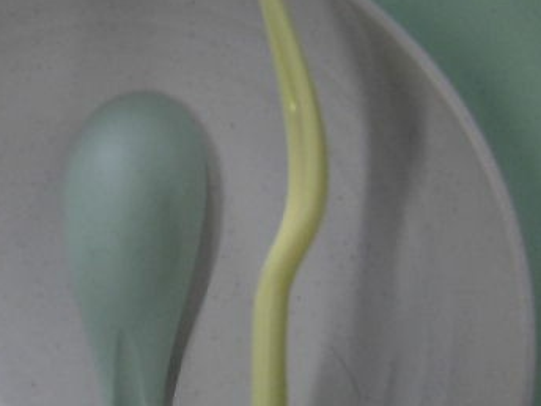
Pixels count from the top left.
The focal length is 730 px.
The surface at (370, 395) is at a depth of 0.18 metres.
The surface at (408, 296) has a depth from the camera of 0.18 metres.
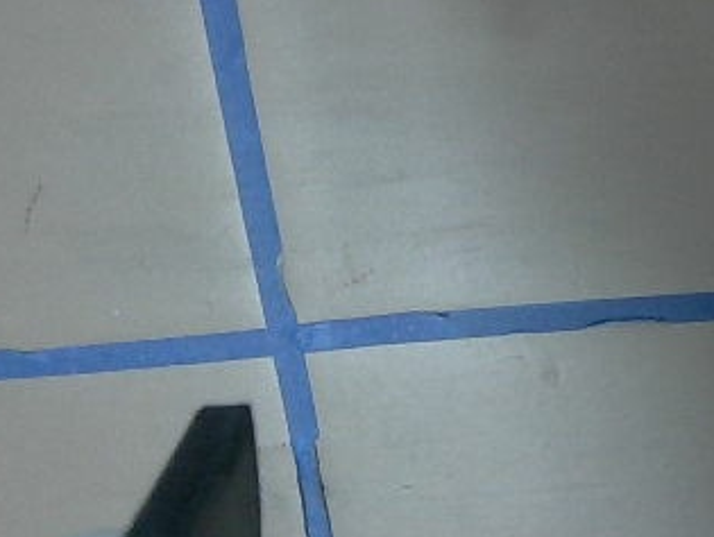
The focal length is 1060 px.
The surface at (187, 259) is at a depth of 0.33 metres.
The surface at (327, 118) has a depth from the camera of 0.31 metres.
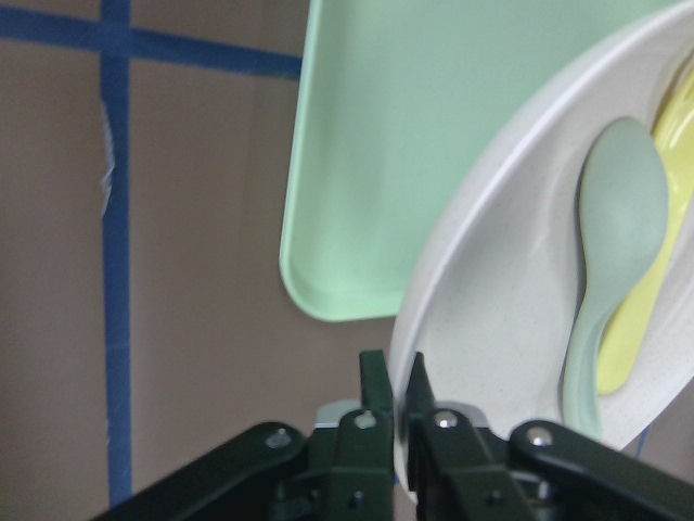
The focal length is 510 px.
The surface at (234, 111) is at a depth of 0.21 metres.
The surface at (588, 346) has a depth from the camera of 0.19 metres.
